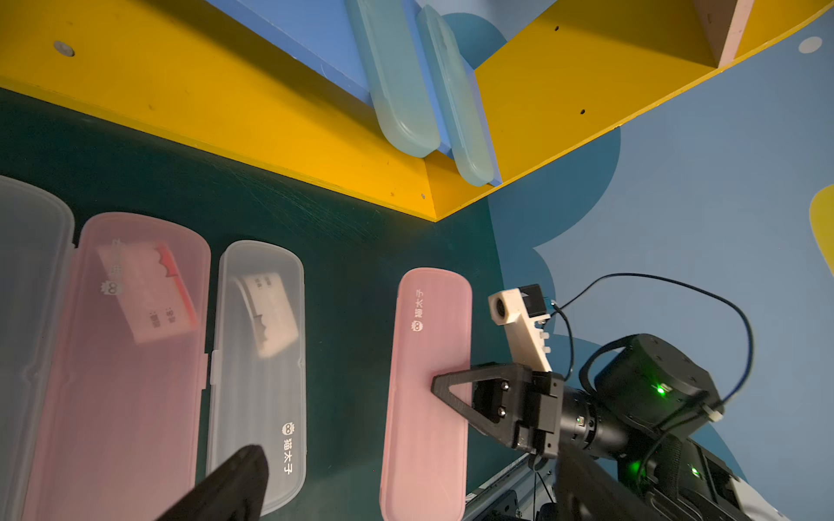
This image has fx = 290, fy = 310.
For the fingers to point right at the shelf pink case @ (424, 456), the wrist-cam view says move down.
Looking through the camera, the shelf pink case @ (424, 456) is about 26 centimeters away.
Measured against the claw, the shelf pink case @ (424, 456) lies right.
